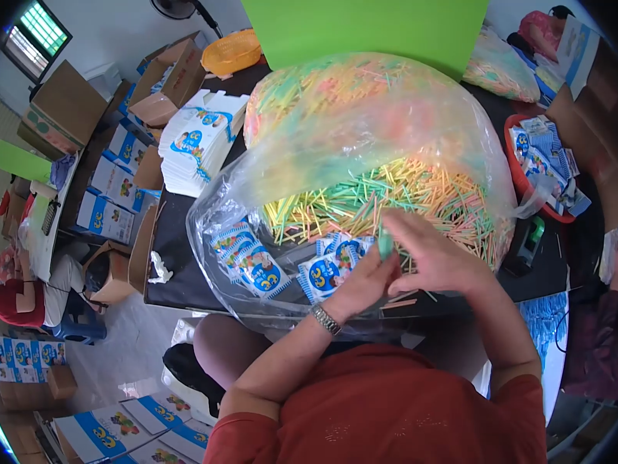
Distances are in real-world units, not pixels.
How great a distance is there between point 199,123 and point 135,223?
1155 millimetres

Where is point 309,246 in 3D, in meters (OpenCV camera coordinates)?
(0.000, 0.028, 0.449)

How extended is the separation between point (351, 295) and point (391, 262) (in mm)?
76

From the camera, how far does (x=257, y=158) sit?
39.9 cm

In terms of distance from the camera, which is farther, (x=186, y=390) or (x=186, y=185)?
(x=186, y=390)

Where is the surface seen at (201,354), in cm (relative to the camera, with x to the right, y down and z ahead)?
(-20.4, 23.2, 37.6)

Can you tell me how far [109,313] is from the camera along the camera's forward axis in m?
1.107

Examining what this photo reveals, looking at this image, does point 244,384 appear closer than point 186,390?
Yes

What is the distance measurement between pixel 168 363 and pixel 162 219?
440 mm

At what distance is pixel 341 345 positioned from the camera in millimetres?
464

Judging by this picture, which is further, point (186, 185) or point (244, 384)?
point (186, 185)

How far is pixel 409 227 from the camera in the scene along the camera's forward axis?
0.906 feet

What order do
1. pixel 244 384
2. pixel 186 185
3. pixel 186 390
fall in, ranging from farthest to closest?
1. pixel 186 390
2. pixel 186 185
3. pixel 244 384

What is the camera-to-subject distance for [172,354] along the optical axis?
0.563 metres

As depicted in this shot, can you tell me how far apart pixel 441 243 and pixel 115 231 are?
1634mm

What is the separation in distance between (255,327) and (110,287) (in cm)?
108.4

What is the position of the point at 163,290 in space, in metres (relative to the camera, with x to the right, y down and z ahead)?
(-0.342, 0.134, 0.469)

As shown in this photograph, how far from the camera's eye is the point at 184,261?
0.489 metres

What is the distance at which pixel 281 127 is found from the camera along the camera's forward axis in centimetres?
41.4

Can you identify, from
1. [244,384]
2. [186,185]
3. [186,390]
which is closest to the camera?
[244,384]

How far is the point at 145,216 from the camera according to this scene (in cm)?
84.3

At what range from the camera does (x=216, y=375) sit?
37.1 cm

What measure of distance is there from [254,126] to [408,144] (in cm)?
31.0
